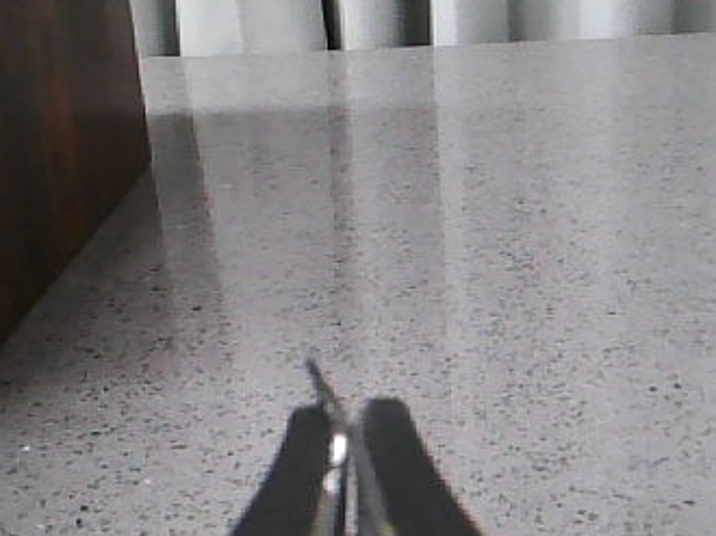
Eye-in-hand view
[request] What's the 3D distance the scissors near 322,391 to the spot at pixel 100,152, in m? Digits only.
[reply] 0.19
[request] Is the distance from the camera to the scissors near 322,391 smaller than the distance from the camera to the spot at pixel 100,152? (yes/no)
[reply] Yes
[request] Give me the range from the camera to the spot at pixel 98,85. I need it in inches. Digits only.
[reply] 18
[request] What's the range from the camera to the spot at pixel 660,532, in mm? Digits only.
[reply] 263
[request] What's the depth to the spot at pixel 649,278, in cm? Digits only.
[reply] 39
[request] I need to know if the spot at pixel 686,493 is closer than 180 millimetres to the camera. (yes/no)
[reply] No
